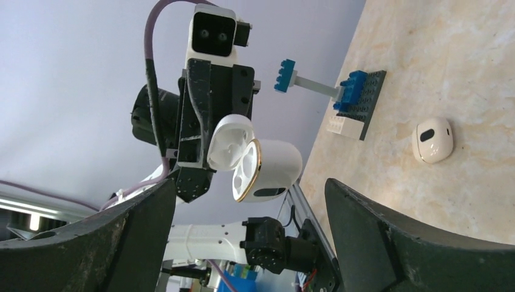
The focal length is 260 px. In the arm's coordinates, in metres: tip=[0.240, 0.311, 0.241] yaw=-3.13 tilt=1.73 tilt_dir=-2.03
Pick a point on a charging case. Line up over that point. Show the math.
Charging case: pixel (263, 160)
Where the gripper would land: (261, 187)
Offset right in the picture ≈ 0.021 m
Offset up in the picture ≈ -0.010 m (as if seen from straight overhead; perspective puts the point's pixel above the landing spot)
Picture right, in the arm's axes = (cos(yaw), sin(yaw)) = (cos(-3.13), sin(-3.13)) = (-1.000, -0.012)
Picture up, in the arm's axes = (-sin(yaw), cos(yaw)) = (0.012, -1.000)
Move = offset right · picture right + offset up · picture up = 0.021 · (-1.000, -0.012) + (-0.010) · (0.012, -1.000) = (-0.021, 0.010) m
Goal = tip + move = (0.240, 0.311) + (-0.021, 0.010) = (0.219, 0.321) m
Length of the move = √((-0.021)² + 0.010²) = 0.023 m
Lined up before the move (within 0.02 m)? 0.023 ≥ 0.02, so no
